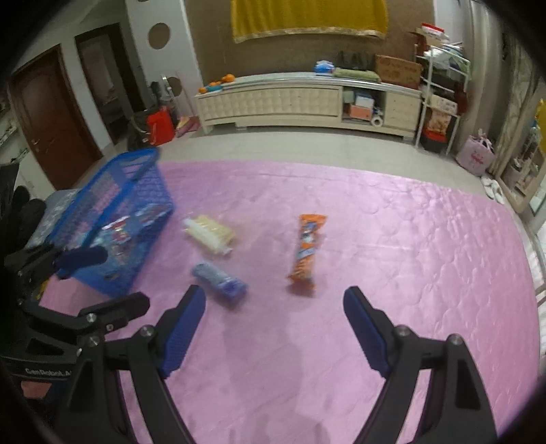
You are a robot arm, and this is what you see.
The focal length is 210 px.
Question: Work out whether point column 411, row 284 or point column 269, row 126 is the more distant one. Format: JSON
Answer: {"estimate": "point column 269, row 126"}

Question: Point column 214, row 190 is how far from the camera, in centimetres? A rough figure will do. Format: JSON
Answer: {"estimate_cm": 39}

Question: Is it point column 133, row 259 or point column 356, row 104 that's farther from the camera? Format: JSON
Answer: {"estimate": "point column 356, row 104"}

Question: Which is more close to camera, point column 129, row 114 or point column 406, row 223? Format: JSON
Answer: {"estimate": "point column 406, row 223"}

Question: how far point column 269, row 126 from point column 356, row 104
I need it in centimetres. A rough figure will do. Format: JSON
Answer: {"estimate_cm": 69}

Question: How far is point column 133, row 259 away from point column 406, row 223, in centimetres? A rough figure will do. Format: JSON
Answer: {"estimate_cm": 45}

